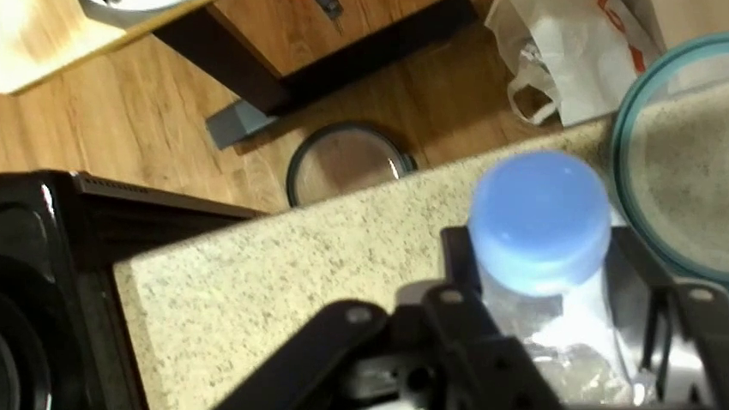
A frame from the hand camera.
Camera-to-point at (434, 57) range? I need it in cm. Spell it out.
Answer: one hundred fifty-six centimetres
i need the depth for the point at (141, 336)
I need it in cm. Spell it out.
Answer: sixty-five centimetres
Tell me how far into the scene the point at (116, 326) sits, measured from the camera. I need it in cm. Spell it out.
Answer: sixty-four centimetres
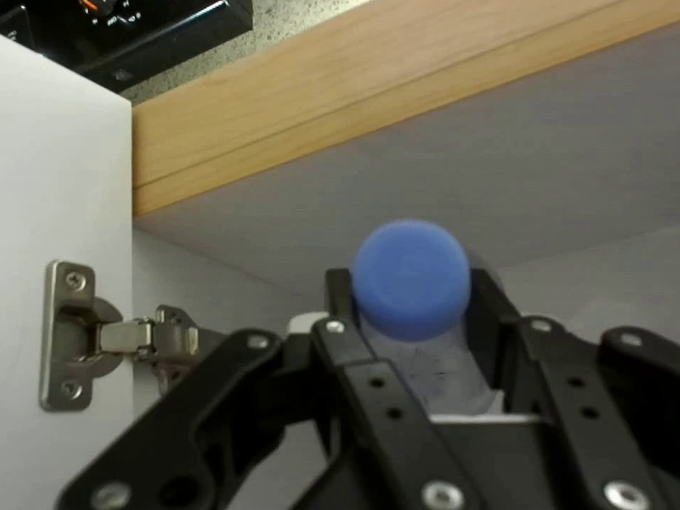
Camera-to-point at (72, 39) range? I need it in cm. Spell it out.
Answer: fifty-nine centimetres
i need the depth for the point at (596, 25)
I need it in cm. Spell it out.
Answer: twenty centimetres
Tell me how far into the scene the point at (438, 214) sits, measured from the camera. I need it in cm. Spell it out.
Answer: thirty-two centimetres
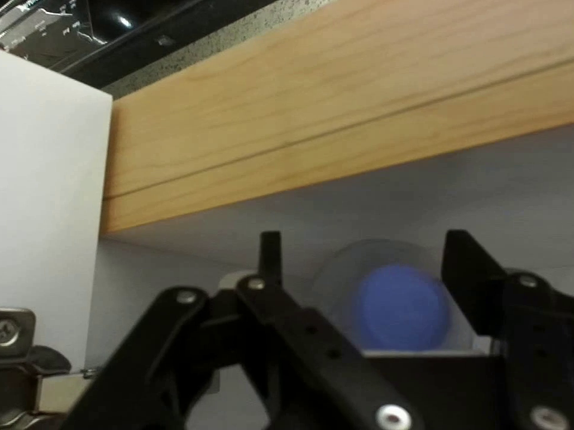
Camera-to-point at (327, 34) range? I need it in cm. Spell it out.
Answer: sixteen centimetres
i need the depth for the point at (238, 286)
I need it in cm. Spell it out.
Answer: twelve centimetres
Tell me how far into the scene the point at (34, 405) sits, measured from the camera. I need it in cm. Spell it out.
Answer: sixteen centimetres
